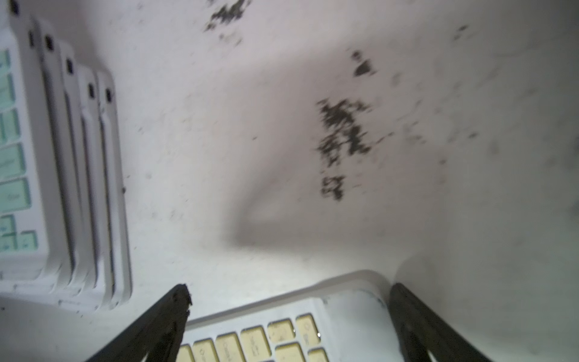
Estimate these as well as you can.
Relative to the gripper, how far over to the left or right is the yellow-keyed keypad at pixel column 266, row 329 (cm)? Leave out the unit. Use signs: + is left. 1.3
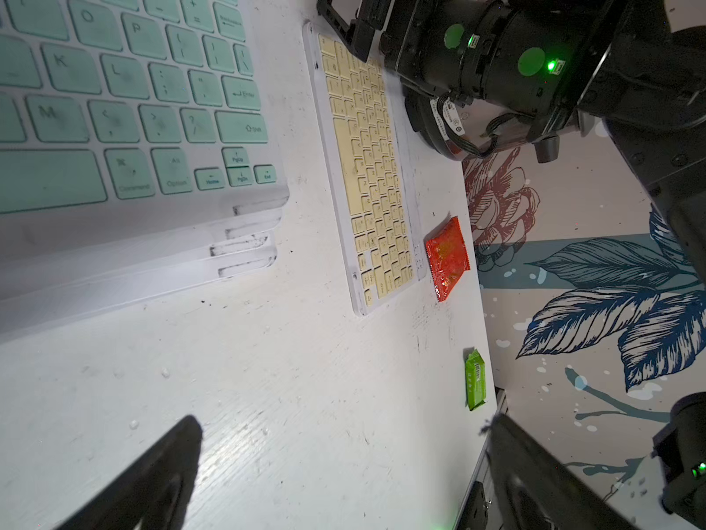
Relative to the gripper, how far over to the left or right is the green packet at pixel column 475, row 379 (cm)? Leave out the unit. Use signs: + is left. -20.8
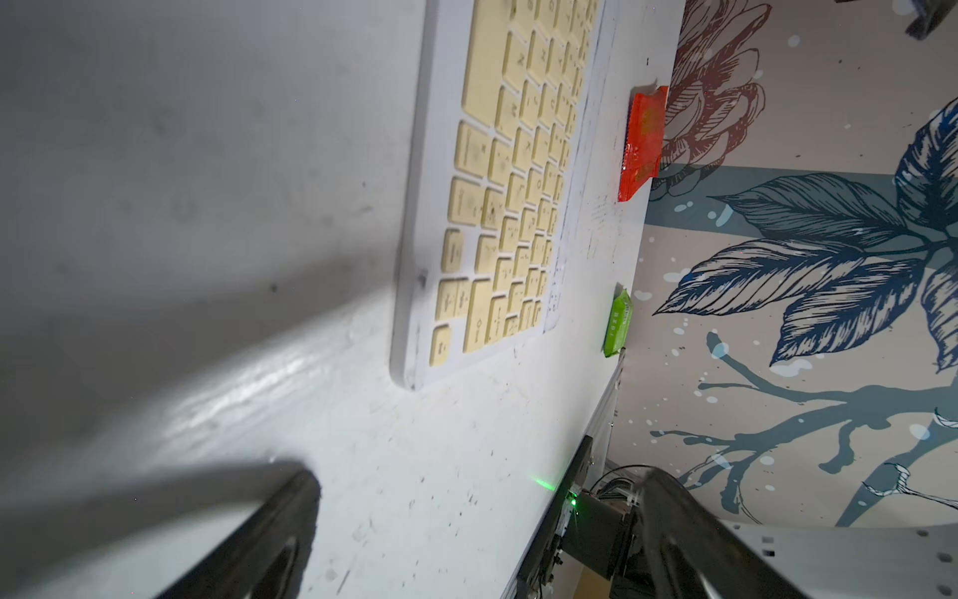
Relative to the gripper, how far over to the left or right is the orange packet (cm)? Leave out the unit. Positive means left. -15.5
